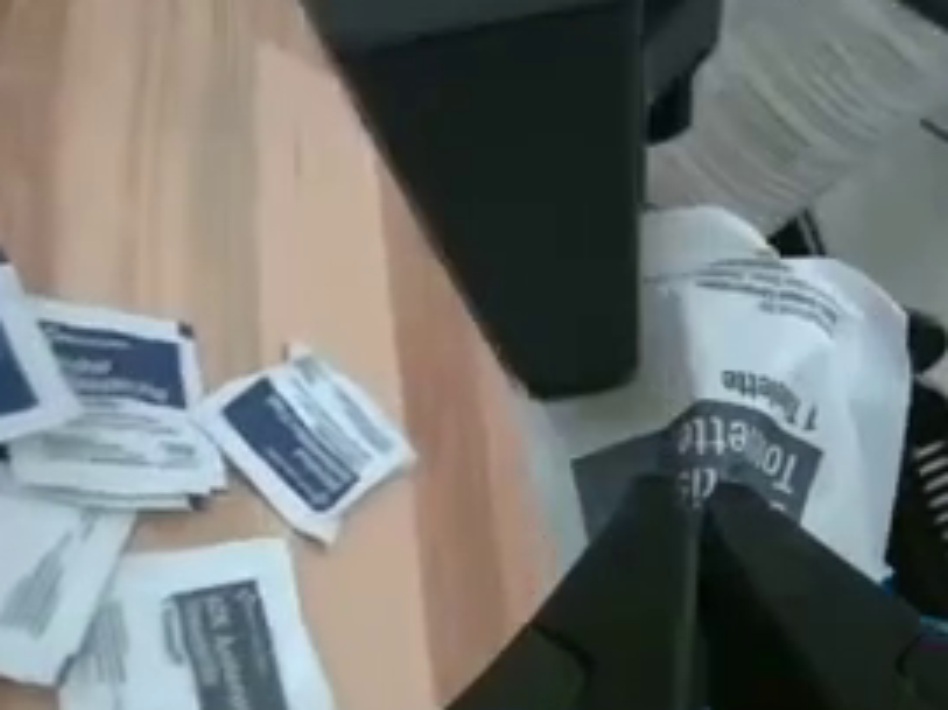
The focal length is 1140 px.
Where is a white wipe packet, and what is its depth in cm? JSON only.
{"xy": [190, 680], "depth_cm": 23.6}
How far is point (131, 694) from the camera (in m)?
0.227
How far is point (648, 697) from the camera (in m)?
0.065
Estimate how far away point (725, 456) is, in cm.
11.1
